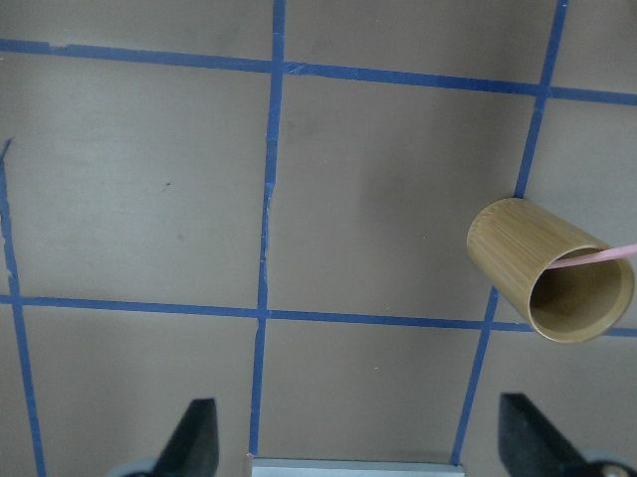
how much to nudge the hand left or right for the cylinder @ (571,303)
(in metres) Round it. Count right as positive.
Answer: 0.20
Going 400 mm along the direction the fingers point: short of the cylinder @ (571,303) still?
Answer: no
